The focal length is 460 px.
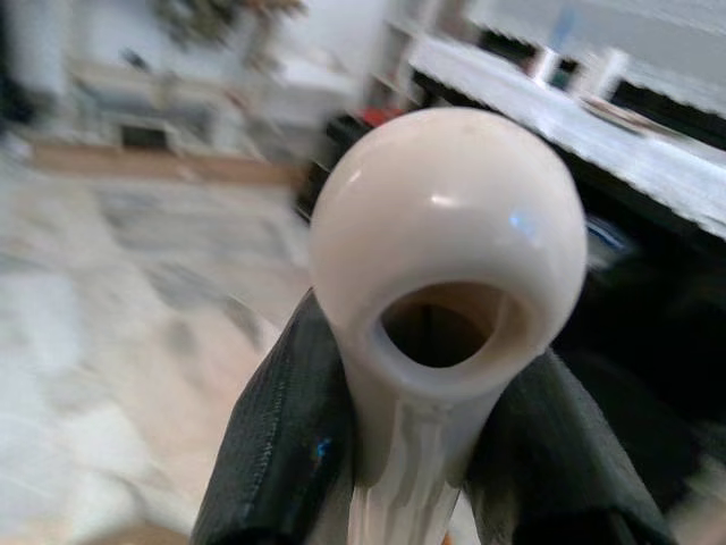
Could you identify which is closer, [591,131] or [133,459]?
[133,459]

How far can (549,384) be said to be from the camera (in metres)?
0.063

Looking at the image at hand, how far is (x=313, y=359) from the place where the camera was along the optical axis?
64mm

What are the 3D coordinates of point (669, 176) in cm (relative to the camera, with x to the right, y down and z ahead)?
(67.9, -21.5, 103.6)

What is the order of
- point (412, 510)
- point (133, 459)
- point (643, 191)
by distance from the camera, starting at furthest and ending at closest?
point (643, 191) → point (133, 459) → point (412, 510)

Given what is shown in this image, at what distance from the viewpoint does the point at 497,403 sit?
6.4 centimetres

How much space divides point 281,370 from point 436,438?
0.075 feet

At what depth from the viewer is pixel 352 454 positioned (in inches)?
2.63

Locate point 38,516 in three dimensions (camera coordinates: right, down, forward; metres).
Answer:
(-0.560, 0.414, 0.785)

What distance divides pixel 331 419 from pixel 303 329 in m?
0.014

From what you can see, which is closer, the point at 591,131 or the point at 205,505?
the point at 205,505

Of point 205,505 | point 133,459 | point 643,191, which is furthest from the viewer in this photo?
point 643,191

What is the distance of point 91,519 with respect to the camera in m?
0.798

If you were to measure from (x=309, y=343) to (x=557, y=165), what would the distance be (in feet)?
0.132

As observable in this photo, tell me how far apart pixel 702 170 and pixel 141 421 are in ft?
4.221

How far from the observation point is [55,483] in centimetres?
82.2

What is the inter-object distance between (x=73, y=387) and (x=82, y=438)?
0.399 feet

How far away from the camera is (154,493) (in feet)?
2.790

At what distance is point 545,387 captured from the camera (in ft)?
0.207

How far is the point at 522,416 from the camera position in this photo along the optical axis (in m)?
0.062

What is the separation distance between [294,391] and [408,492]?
2.8cm

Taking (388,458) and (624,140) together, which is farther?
(624,140)

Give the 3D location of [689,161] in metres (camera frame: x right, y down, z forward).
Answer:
(0.700, -0.240, 1.004)
